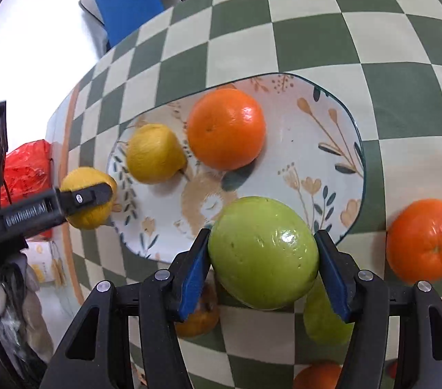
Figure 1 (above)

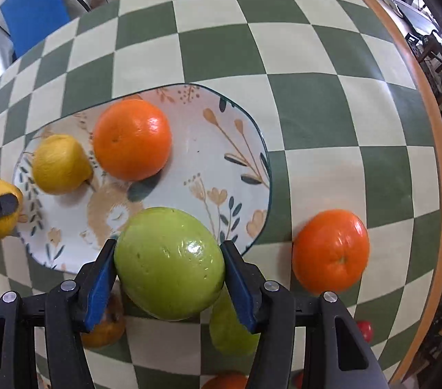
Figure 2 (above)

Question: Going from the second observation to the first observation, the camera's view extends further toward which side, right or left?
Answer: left

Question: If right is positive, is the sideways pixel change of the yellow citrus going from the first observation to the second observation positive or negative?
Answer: negative

